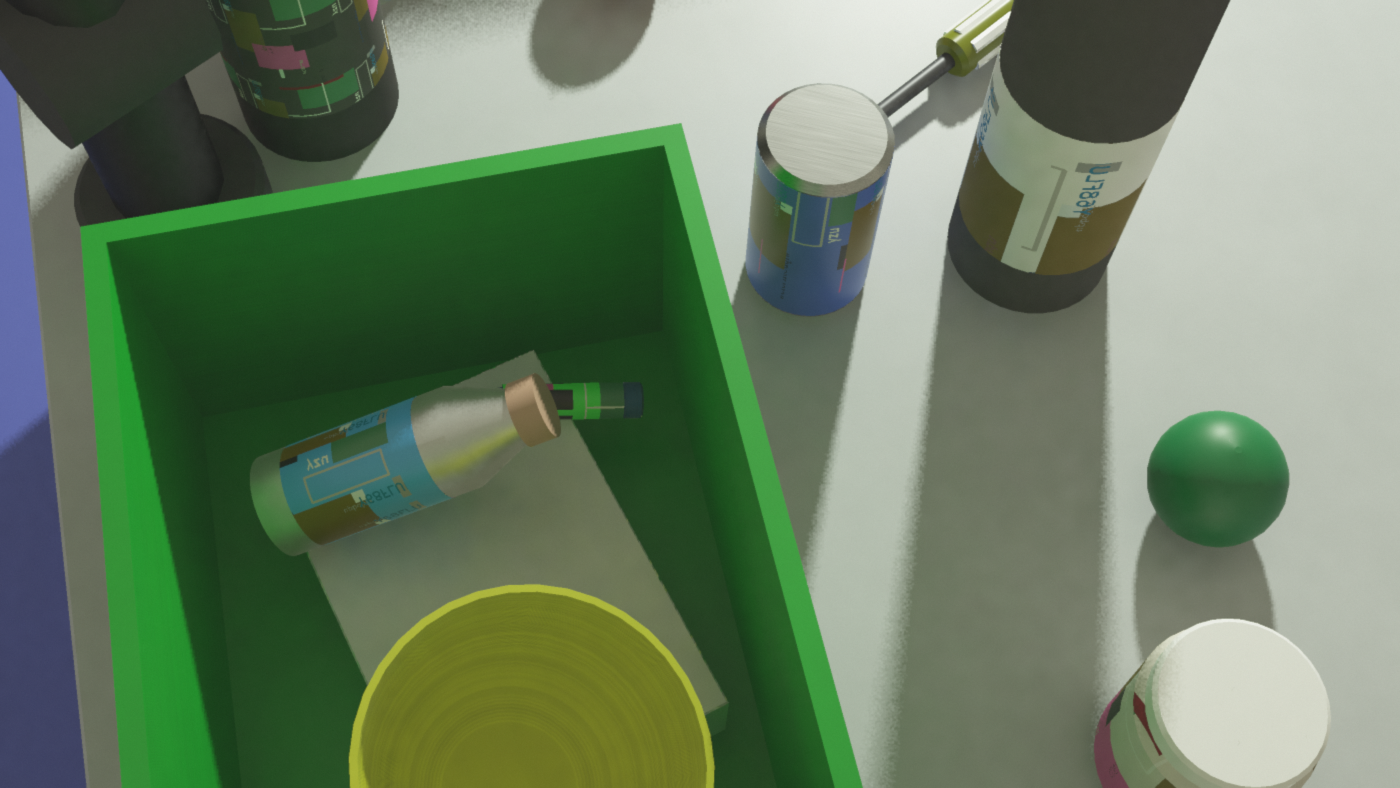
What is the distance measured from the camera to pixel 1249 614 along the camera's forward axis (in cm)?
81.7

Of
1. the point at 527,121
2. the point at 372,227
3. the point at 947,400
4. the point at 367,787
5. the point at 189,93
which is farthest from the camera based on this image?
the point at 527,121

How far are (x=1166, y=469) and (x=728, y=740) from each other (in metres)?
0.25

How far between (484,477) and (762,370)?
19.6 centimetres

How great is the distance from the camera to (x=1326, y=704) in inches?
27.41

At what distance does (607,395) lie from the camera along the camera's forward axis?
79.7cm

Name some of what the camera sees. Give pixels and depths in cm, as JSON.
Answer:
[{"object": "screwdriver", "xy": [958, 51], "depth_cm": 93.9}, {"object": "bottle", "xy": [397, 461], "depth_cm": 72.0}]

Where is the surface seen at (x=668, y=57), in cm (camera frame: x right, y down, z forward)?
(-1.8, -19.5, 96.3)

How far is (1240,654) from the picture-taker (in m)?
0.70

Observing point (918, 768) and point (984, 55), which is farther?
point (984, 55)

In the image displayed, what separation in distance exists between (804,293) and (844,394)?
57mm

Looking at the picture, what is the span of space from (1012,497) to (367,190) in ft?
1.17

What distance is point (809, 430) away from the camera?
0.86 metres

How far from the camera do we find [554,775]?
26.65 inches

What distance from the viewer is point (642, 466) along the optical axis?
0.84m

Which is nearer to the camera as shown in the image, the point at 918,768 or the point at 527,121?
the point at 918,768

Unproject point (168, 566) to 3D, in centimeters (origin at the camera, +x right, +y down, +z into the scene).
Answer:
(-22.3, 7.2, 69.9)

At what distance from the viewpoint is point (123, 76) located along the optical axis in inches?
29.21
